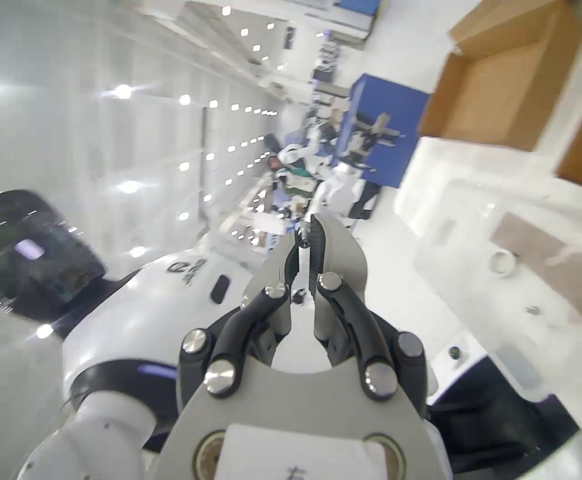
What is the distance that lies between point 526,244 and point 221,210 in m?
7.05

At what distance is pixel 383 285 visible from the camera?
7.644ft

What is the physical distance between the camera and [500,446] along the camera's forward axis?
0.54 metres

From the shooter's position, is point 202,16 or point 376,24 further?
point 376,24

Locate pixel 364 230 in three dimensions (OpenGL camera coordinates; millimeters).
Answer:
(952, 17, -3063)

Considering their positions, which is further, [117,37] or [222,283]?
[117,37]

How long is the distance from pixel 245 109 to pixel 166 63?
126.47 inches

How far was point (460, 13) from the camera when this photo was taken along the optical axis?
5.949 feet

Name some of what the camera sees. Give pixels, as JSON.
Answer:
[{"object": "small silver metal pin", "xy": [304, 235]}]

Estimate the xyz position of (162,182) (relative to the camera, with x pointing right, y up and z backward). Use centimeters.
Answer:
(-265.7, 96.9, -417.1)

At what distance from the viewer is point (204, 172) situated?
556.5cm

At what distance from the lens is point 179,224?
495.9cm

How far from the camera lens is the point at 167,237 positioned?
182.90 inches

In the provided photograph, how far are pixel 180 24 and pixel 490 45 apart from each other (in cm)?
468.7

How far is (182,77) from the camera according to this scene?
13.096 ft

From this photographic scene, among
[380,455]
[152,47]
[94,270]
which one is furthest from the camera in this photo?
[152,47]

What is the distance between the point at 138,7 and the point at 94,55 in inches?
37.04

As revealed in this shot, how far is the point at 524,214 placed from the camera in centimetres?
34.7
